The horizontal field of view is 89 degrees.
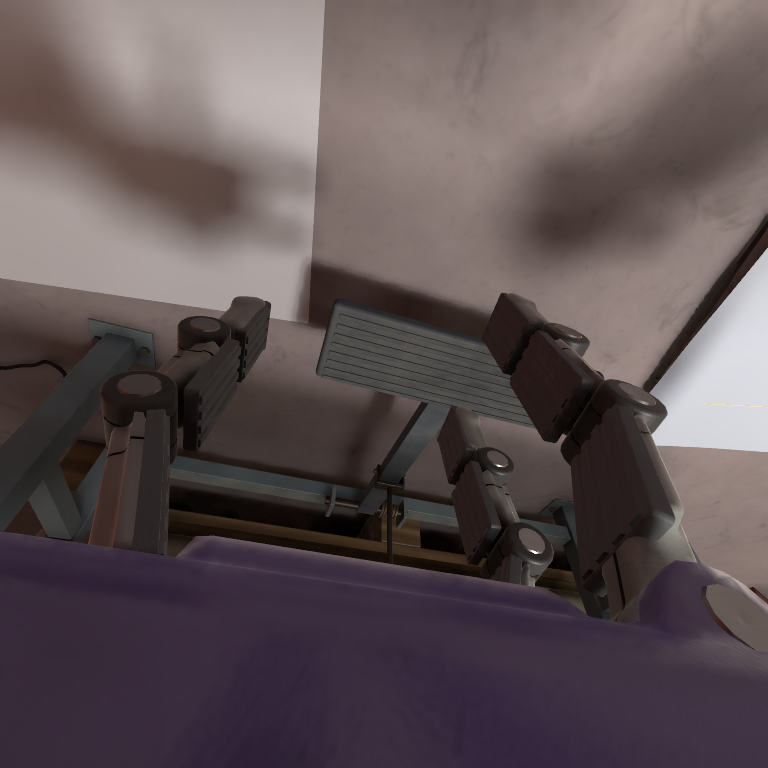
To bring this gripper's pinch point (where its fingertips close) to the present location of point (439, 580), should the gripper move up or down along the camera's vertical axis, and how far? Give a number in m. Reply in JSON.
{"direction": "down", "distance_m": 0.027}

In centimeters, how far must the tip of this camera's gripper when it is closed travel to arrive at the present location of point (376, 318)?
25.1

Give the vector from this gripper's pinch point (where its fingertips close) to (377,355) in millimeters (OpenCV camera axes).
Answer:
(-2, -25, 272)

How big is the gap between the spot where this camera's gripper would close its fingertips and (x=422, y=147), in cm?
37.9

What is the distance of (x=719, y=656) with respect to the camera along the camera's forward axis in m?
0.035

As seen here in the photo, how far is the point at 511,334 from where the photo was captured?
13.2 centimetres

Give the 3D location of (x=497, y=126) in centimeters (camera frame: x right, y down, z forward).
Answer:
(12.0, -27.3, 41.2)

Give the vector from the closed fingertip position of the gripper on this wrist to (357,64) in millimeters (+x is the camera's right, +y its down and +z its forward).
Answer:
(-20, -305, 232)

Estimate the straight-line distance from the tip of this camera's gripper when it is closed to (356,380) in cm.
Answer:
30.1

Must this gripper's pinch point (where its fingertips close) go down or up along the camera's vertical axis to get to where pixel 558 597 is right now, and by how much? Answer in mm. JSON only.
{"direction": "down", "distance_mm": 30}

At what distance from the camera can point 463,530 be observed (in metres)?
0.136

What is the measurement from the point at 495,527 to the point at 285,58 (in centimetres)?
45.9

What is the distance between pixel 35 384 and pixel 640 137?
3.105ft

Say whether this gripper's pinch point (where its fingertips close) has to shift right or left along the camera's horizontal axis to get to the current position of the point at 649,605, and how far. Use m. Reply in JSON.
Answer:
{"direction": "right", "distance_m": 0.035}

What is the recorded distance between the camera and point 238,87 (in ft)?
1.282

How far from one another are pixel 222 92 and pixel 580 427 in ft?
1.565

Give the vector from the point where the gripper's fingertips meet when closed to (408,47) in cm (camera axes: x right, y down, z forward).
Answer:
(2.9, -31.4, 22.3)

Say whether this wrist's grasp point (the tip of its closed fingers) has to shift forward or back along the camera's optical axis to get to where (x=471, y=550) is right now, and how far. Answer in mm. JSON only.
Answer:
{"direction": "back", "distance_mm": 19}

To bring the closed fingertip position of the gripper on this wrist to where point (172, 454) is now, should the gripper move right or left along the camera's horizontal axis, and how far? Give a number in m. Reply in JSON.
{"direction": "left", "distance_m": 0.047}

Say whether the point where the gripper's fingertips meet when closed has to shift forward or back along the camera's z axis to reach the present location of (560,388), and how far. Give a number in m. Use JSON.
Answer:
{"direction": "back", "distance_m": 0.047}
